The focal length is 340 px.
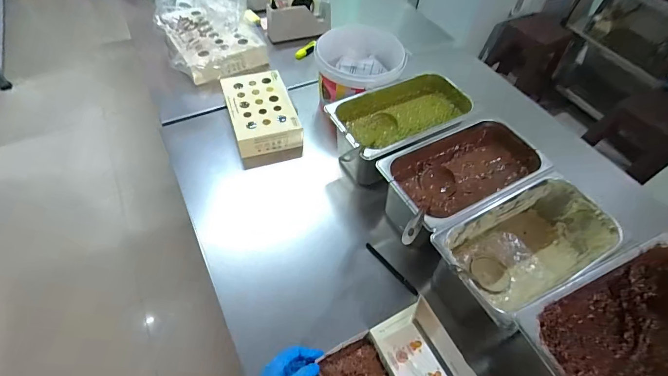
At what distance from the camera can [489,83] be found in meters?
1.145

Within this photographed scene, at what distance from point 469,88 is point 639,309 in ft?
2.719

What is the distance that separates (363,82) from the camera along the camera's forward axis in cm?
80.8

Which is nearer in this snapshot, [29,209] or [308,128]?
[308,128]

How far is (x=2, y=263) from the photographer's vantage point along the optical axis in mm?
1867

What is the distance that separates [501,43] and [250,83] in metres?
2.042

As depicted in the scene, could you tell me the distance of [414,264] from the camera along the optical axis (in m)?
0.751

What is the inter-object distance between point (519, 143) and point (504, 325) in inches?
15.75

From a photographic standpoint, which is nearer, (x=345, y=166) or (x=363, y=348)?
(x=363, y=348)

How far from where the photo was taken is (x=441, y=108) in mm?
819

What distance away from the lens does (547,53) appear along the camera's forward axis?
2142 millimetres

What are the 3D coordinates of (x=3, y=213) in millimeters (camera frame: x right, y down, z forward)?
(-1787, 138, 1854)

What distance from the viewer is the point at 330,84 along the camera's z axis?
0.833 metres

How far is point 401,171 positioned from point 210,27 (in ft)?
2.271

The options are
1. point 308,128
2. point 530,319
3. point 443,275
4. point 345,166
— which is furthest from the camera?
point 308,128

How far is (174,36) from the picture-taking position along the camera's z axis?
97.4cm

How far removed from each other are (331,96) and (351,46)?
7.36 inches

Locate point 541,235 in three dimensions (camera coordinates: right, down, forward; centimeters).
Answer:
(44.1, 10.2, 73.1)

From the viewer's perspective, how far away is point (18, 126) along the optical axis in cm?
183.3

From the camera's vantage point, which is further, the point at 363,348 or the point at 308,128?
the point at 308,128

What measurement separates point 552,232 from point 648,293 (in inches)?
7.04

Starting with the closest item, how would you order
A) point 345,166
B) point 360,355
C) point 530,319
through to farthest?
1. point 530,319
2. point 360,355
3. point 345,166

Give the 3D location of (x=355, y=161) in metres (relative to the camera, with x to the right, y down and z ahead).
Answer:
(0.049, -0.060, 0.776)
